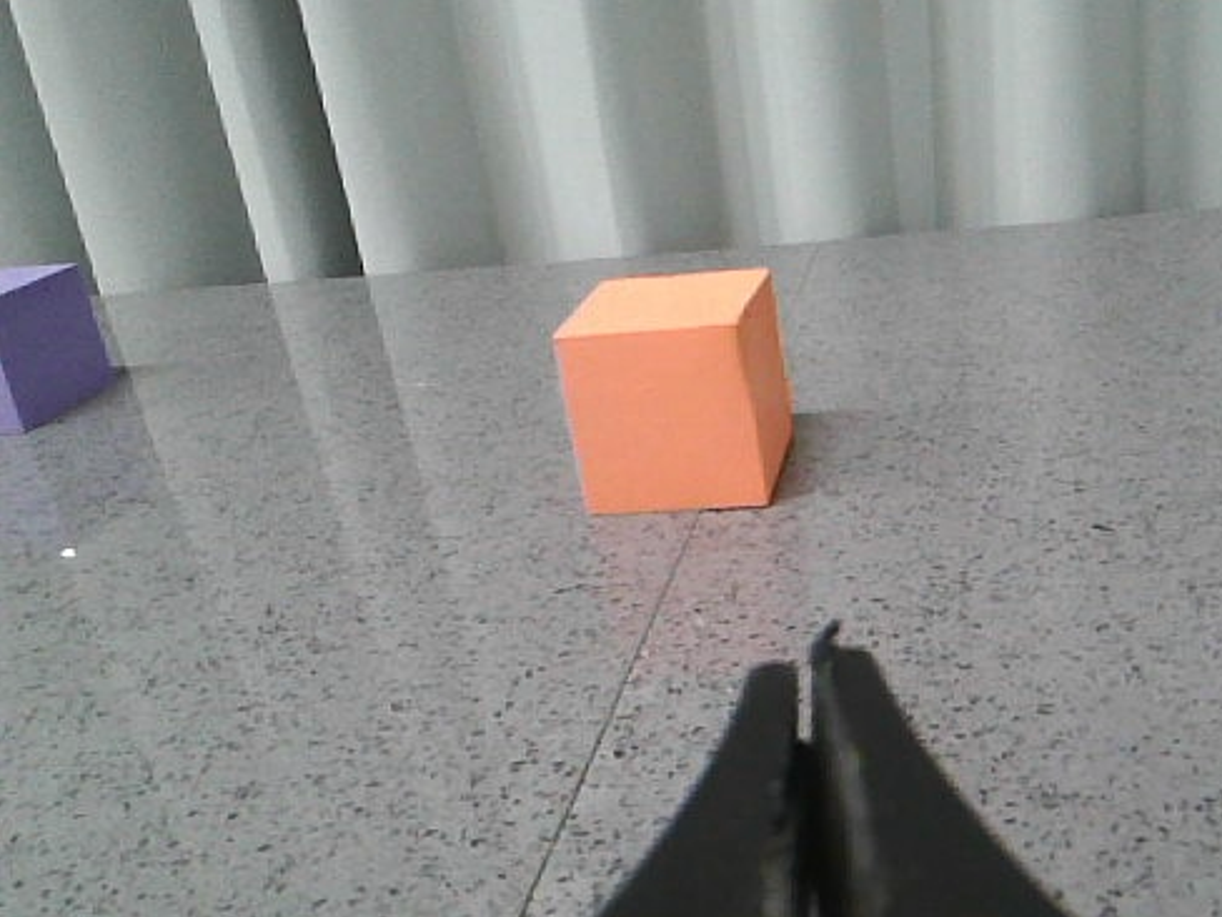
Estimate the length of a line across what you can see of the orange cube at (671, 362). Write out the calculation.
Physical span ≈ 8.4 cm
Edge pixels: (664, 273), (685, 510)
Apparent span = √((685 - 664)² + (510 - 273)²) = 238 px
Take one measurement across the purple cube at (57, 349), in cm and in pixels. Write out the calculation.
Physical span ≈ 6.8 cm
Edge pixels: (57, 264), (57, 417)
Apparent span = 417 - 264 = 153 px
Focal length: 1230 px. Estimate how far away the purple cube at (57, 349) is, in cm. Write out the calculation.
Depth = focal length × physical span / apparent span = 1230 × 6.8 / 153 = 54.7 cm
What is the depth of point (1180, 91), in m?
0.689
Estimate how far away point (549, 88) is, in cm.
70.0
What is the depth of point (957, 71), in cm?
69.4
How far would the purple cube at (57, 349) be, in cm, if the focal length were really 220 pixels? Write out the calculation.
Depth = focal length × physical span / apparent span = 220 × 6.8 / 153 = 9.8 cm
